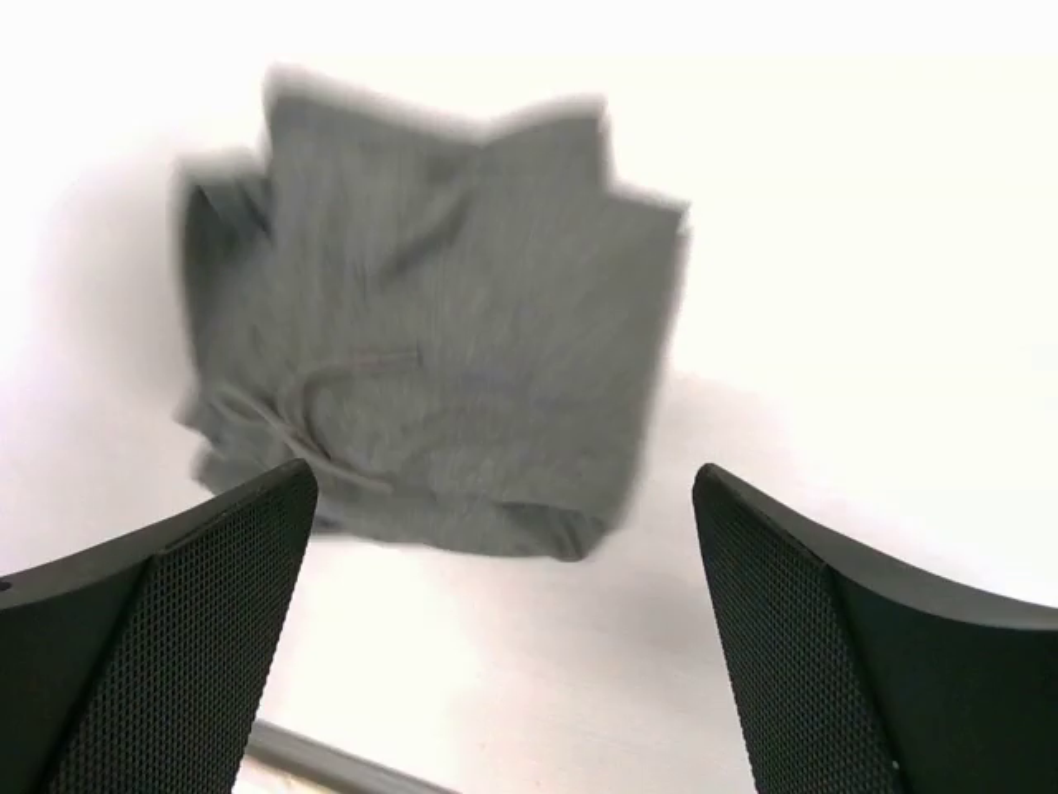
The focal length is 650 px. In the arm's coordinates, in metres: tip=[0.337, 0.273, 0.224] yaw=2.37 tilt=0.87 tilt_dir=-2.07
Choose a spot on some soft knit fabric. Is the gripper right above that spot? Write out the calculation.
Soft knit fabric: pixel (427, 313)
Going straight down, the gripper lands at: (638, 417)
Error right in the picture ≈ -0.100 m
Error up in the picture ≈ 0.054 m
Picture right, in the arm's axes = (cos(yaw), sin(yaw)) = (cos(2.37), sin(2.37)) = (-0.717, 0.697)
Picture up, in the arm's axes = (-sin(yaw), cos(yaw)) = (-0.697, -0.717)
Move = error right × picture right + error up × picture up = -0.100 × (-0.717, 0.697) + 0.054 × (-0.697, -0.717) = (0.034, -0.108) m
Goal = tip + move = (0.337, 0.273) + (0.034, -0.108) = (0.371, 0.165) m
Length of the move = √(0.034² + (-0.108)²) = 0.113 m
Lined up (within 0.02 m)? 0.113 ≥ 0.02, so no
